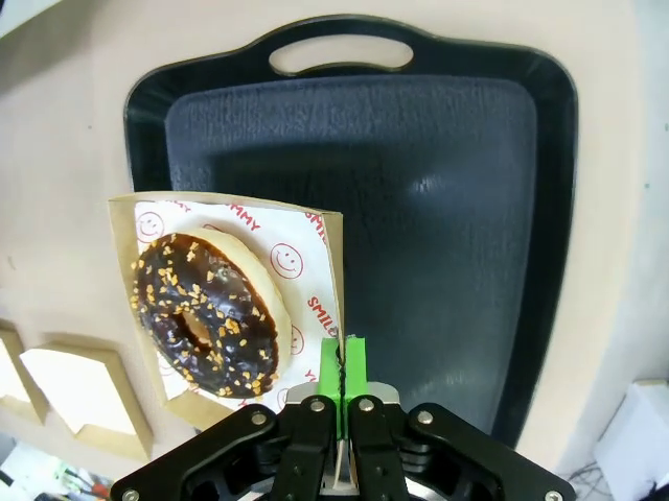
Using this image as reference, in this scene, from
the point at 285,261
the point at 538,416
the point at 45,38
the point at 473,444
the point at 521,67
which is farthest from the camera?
the point at 538,416

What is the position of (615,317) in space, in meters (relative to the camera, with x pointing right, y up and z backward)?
(0.238, -0.050, -0.259)

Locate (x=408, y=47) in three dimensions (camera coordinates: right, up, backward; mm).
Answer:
(44, 128, -202)

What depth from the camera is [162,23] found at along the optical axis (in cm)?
21.3

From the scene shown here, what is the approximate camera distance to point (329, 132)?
228mm

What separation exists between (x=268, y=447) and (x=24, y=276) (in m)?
0.374

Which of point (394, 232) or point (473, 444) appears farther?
point (394, 232)

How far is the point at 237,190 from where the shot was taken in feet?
0.812

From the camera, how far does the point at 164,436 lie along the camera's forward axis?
14.24 inches

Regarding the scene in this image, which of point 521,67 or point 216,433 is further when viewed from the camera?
point 521,67

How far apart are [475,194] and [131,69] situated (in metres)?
0.260

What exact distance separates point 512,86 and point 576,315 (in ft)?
0.604

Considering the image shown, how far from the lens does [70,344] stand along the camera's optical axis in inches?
12.96

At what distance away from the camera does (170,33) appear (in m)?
0.215

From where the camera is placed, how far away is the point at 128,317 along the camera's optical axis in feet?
0.998

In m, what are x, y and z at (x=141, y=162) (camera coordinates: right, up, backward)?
(-0.131, 0.066, -0.228)

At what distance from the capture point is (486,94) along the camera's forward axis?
20.9 centimetres

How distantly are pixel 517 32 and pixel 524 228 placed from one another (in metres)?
0.133

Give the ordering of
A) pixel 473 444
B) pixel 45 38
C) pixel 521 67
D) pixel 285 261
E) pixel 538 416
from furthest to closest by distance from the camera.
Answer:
pixel 538 416
pixel 45 38
pixel 521 67
pixel 285 261
pixel 473 444

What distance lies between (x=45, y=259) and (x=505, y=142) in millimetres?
404

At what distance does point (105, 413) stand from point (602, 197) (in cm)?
53.6

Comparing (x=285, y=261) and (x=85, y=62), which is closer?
(x=285, y=261)

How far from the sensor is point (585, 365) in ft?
0.909
